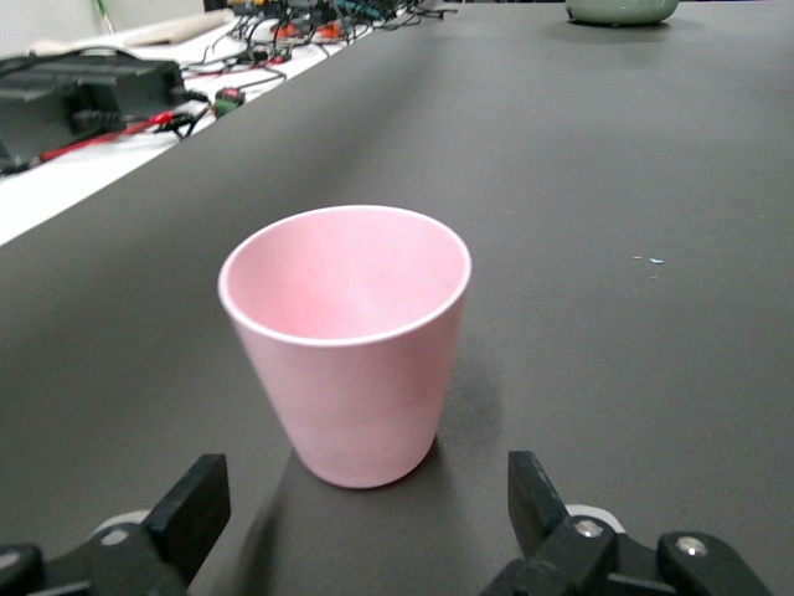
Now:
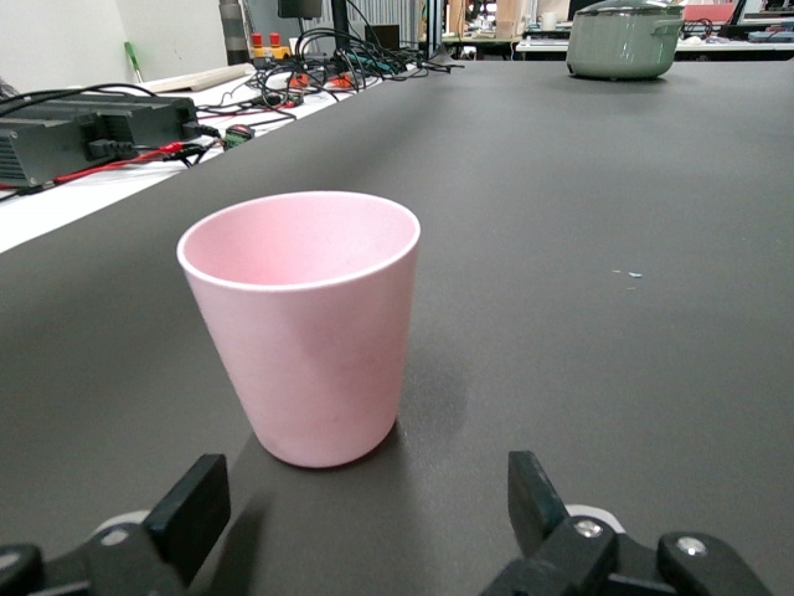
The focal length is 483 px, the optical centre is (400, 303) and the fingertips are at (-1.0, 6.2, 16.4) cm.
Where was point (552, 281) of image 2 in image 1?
[574, 269]
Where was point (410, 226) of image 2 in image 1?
[458, 255]
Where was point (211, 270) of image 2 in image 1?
[255, 309]
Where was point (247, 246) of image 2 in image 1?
[285, 272]
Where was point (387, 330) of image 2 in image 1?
[437, 367]
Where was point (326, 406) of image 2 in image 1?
[376, 438]
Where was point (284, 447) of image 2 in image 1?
[332, 473]
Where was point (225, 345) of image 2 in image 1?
[272, 386]
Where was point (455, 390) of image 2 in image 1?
[489, 395]
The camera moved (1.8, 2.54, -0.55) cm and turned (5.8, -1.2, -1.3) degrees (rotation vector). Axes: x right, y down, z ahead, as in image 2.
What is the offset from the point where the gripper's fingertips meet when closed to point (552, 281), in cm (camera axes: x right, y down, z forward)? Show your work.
Match in image 1: (574, 269)
Lens distortion: small
Without the rotation = (574, 269) rotated by (-5.8, 1.2, 1.3) degrees = (585, 322)
Shift in y = 322 - 281 = 41 px
Pixels from centre = 322 - 303 = 19 px
Depth = (focal length × move down - pixels from centre × move ahead) / shift = (483 × 2.54 - 19 × (-0.55)) / 41 = (1226.82 - (-10.45)) / 41 = 1237.27 / 41 = 30.2 cm
Right of the camera = (x - centre x) × depth / focal length = (552 - 400) × 30.2 / 483 = 9.5 cm
Down from the camera = (y - centre y) × depth / focal length = (281 - 303) × 30.2 / 483 = -1.4 cm
Offset = (right, down, depth) - fingertips = (9.5, -1.4, 30.2) - (-1.0, 6.2, 16.4) = (10.5, -7.6, 13.8) cm
Between the fingers? no
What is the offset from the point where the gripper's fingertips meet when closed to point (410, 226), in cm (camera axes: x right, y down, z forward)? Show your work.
Match in image 1: (458, 255)
Lens distortion: small
Without the rotation = (458, 255) rotated by (-5.8, 1.2, 1.3) degrees = (469, 305)
Shift in y = 305 - 226 = 79 px
Pixels from centre = 305 - 303 = 2 px
Depth = (focal length × move down - pixels from centre × move ahead) / shift = (483 × 2.54 - 2 × (-0.55)) / 79 = (1226.82 - (-1.1)) / 79 = 1227.92 / 79 = 15.5 cm
Right of the camera = (x - centre x) × depth / focal length = (410 - 400) × 15.5 / 483 = 0.3 cm
Down from the camera = (y - centre y) × depth / focal length = (226 - 303) × 15.5 / 483 = -2.5 cm
Offset = (right, down, depth) - fingertips = (0.3, -2.5, 15.5) - (-1.0, 6.2, 16.4) = (1.3, -8.7, -0.9) cm
Between the fingers? no
